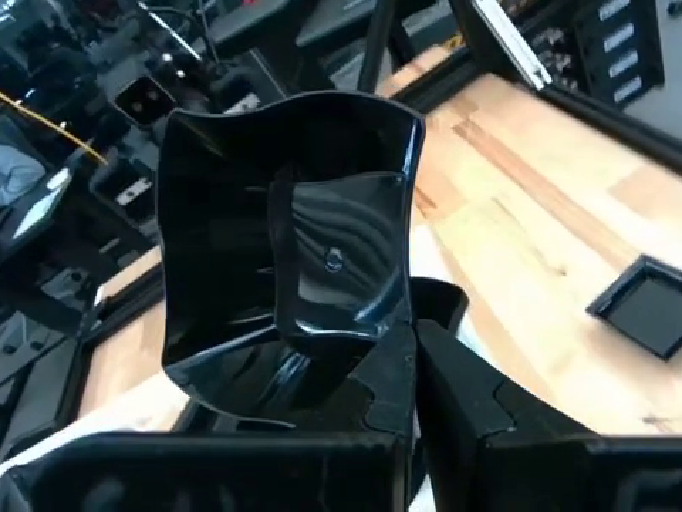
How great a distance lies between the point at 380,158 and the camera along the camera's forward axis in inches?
5.08

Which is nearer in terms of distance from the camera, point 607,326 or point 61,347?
point 607,326

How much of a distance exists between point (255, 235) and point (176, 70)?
1.182ft

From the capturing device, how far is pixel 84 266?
95.80 inches

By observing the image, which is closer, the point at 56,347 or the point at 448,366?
the point at 448,366

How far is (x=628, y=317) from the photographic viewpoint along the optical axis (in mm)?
304

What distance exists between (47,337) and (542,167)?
3818mm

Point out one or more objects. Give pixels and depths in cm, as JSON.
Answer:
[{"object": "plate", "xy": [293, 249], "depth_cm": 14.3}]

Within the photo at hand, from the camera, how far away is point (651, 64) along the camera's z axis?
0.64 metres

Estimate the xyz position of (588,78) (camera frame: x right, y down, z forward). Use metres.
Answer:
(0.361, -0.258, 0.643)

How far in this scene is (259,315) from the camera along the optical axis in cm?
14.6

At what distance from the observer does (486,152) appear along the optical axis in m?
0.51

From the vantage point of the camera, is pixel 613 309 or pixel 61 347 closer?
pixel 613 309

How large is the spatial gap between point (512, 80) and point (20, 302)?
277.0cm

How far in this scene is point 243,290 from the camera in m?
0.15

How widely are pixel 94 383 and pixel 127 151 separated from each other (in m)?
0.38

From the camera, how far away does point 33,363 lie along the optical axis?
3279mm

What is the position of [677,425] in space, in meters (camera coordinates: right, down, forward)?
(0.201, 0.102, 0.258)
